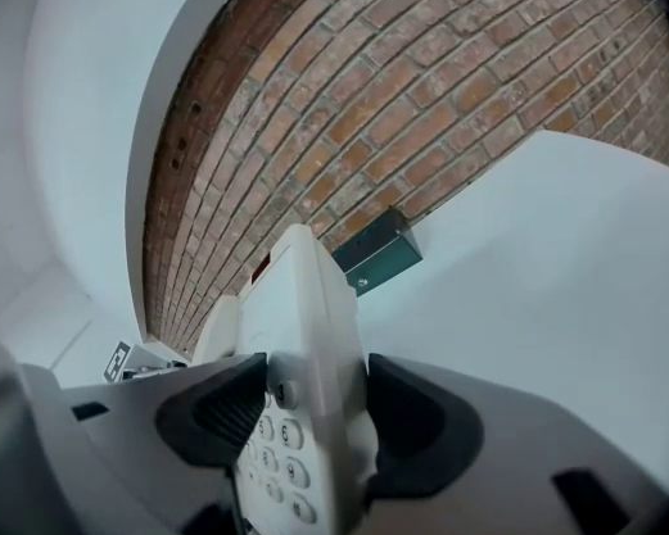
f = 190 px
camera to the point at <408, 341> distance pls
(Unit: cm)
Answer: Around 27.3 cm.
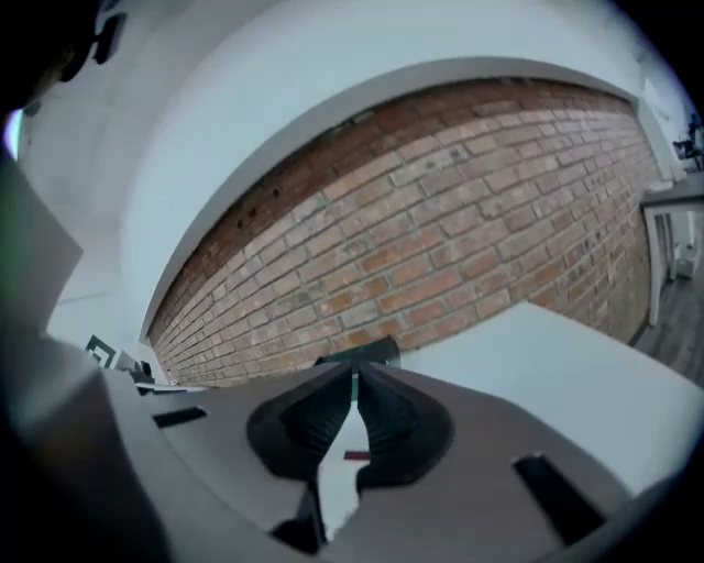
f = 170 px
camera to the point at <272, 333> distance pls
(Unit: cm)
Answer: Around 56.6 cm.
